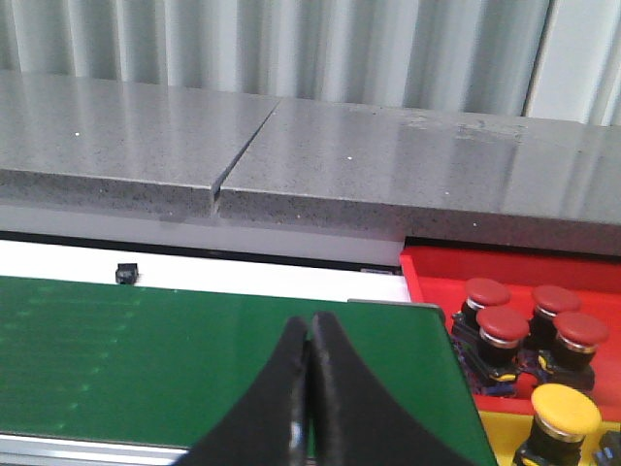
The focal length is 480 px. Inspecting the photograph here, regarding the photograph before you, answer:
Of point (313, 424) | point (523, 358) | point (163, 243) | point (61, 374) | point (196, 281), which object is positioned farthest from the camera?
point (163, 243)

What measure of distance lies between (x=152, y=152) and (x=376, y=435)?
60.3 centimetres

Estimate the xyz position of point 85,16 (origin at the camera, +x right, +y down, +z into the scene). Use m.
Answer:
(-0.484, -0.448, 1.051)

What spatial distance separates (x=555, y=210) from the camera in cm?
53.9

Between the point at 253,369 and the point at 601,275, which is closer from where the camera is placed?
the point at 253,369

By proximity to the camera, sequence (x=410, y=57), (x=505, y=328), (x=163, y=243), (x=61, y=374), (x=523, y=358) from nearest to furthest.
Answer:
(x=61, y=374)
(x=505, y=328)
(x=523, y=358)
(x=163, y=243)
(x=410, y=57)

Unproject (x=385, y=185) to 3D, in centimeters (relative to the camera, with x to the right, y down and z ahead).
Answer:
(9.4, -4.3, 57.4)

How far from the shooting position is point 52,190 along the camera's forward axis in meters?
0.542

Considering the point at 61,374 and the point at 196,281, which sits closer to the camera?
the point at 61,374

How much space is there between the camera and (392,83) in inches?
40.10

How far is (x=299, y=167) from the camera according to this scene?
61.5 centimetres

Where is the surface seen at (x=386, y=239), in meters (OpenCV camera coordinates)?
(0.092, 0.020, 0.554)

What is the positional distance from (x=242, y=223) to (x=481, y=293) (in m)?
0.275

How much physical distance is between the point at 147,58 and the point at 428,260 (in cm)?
81.9

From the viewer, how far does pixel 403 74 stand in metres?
1.008

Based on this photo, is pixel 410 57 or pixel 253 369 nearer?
pixel 253 369

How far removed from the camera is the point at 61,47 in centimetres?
109.3

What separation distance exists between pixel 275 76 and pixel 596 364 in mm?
816

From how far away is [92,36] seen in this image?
106.8 cm

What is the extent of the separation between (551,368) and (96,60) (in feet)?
3.570

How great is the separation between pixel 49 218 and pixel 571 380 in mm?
564

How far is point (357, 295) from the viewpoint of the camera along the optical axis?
523 mm

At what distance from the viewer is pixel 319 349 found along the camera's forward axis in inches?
3.67
